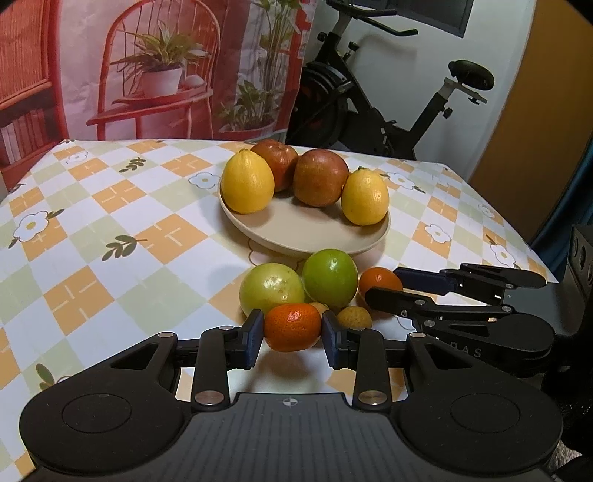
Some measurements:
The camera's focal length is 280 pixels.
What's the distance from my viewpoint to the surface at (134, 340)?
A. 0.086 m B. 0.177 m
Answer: B
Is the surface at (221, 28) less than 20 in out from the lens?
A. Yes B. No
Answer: B
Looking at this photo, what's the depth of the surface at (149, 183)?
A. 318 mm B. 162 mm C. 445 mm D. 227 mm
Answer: A
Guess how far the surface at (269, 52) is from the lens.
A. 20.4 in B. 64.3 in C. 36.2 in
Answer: C
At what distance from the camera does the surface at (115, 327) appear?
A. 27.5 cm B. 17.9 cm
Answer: B
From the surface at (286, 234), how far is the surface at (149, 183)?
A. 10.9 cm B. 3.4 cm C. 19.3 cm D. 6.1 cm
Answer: C
